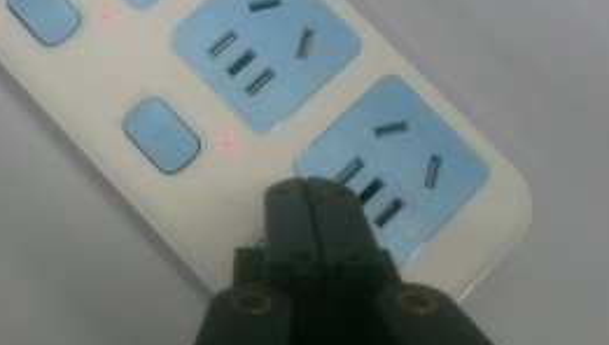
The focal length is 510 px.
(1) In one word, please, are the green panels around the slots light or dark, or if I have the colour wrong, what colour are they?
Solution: Blue
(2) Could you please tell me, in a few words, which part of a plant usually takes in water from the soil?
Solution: The roots
(3) What is the distance between the camera and the blue push button at x=162, y=136? Say it as you would aloud.
Solution: twelve centimetres
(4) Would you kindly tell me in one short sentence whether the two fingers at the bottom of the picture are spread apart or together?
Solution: The two fingers are together.
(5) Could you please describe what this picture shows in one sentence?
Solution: A black gripper is positioned over a pale power strip with sockets and switches, lying on a plain grey surface.
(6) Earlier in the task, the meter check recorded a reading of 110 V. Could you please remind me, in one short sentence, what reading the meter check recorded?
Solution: The meter check recorded a reading of 110 V.
